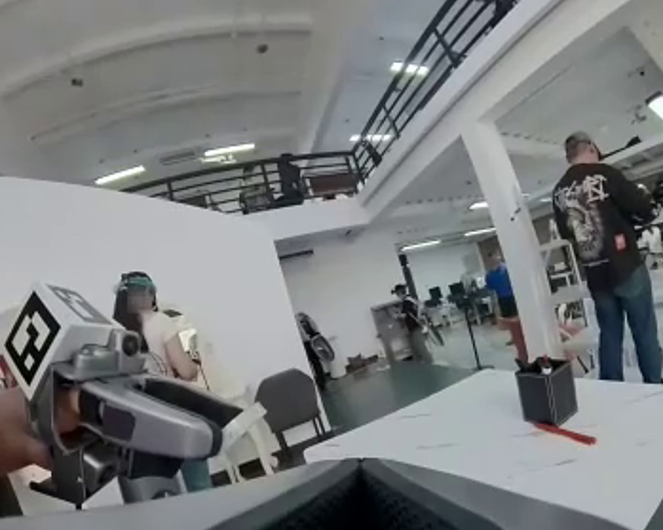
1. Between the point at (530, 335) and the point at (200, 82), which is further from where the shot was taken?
The point at (200, 82).
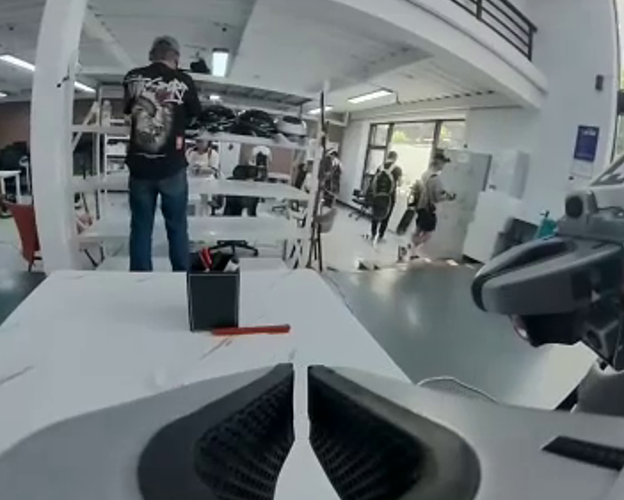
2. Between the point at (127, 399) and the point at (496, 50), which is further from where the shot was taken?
The point at (496, 50).
